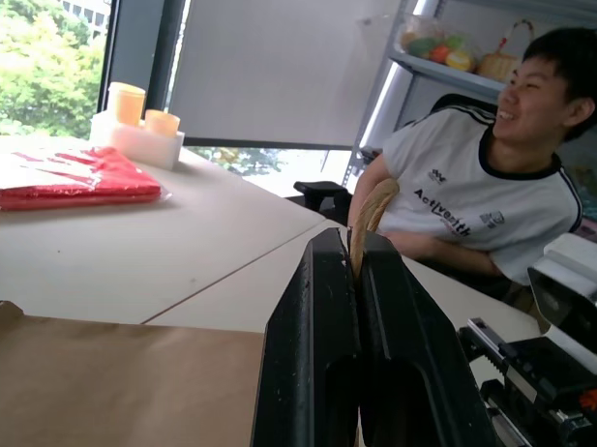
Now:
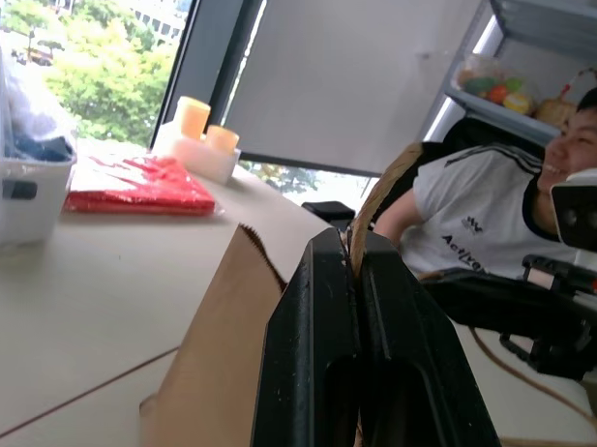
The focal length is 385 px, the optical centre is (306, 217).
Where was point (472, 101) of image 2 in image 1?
[417, 63]
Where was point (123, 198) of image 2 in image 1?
[58, 192]
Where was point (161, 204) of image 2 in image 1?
[101, 194]
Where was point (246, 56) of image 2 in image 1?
[181, 36]
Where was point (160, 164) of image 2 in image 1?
[97, 155]
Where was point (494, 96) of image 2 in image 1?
[437, 56]
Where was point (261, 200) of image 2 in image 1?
[213, 182]
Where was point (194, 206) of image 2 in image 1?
[137, 193]
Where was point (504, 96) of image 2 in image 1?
[446, 55]
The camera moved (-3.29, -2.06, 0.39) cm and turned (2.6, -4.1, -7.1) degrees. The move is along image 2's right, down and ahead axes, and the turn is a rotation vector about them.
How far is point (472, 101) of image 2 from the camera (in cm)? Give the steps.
Same point in image 1: (417, 63)
Lens distortion: small
With the camera's turn undone = (417, 63) rotated by (-2.6, 4.1, 7.1) degrees = (463, 96)
Parallax in x = 463 − 472 = -9 px, too small to triangulate
Estimated depth ≈ 125.6 cm
